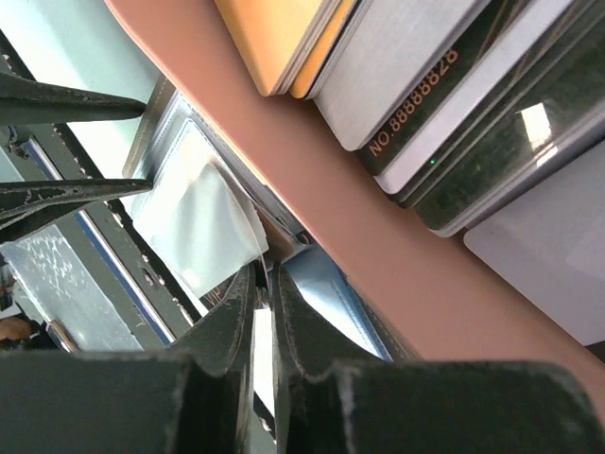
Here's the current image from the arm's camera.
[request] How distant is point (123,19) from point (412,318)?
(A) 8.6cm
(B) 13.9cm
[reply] (A)
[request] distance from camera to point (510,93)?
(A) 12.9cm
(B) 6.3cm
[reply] (B)
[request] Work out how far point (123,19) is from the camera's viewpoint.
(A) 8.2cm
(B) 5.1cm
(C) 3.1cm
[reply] (A)
